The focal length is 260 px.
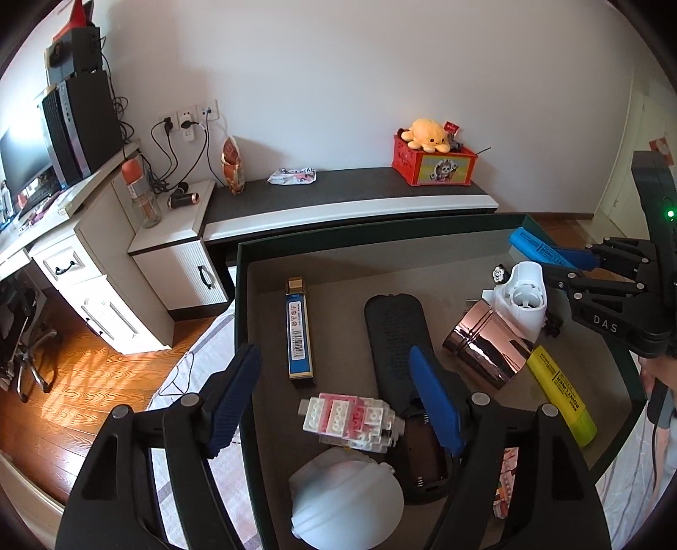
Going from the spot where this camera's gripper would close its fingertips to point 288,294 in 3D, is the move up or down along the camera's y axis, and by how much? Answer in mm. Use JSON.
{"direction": "up", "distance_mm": 23}

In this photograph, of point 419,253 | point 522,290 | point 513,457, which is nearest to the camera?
point 513,457

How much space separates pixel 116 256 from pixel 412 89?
1.307m

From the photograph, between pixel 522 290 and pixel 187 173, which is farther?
pixel 187 173

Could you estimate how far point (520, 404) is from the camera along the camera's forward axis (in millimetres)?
139

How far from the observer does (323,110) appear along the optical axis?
88.9 cm

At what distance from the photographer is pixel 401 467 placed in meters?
0.112

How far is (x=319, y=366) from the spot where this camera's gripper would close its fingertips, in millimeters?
47

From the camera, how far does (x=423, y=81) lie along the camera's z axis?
0.836m

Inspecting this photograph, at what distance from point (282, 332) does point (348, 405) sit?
0.312 feet

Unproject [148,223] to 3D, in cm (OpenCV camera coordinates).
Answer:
(-66.9, -20.1, 75.9)

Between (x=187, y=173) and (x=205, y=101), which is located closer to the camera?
(x=205, y=101)

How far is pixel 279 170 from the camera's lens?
102.6cm

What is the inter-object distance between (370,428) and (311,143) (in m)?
1.090

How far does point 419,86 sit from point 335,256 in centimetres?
110.6

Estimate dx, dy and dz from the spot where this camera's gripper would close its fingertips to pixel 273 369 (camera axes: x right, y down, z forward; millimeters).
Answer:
(-39, 26, 34)

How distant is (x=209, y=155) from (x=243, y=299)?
40.22 inches

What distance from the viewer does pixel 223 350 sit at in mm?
178

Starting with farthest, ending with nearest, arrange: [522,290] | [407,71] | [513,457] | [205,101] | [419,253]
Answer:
1. [407,71]
2. [205,101]
3. [419,253]
4. [522,290]
5. [513,457]

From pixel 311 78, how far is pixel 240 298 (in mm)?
1001

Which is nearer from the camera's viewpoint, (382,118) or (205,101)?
(205,101)

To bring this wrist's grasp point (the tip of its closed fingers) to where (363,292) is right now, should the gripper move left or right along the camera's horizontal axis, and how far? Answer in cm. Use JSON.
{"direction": "right", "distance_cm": 2.5}

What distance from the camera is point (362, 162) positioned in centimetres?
109.4

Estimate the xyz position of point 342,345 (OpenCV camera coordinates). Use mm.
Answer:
(7, 48, 181)

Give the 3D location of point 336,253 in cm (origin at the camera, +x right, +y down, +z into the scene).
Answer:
(0.3, -1.9, 19.8)

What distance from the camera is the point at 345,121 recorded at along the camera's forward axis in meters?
0.937

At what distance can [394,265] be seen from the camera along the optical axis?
22.0 cm
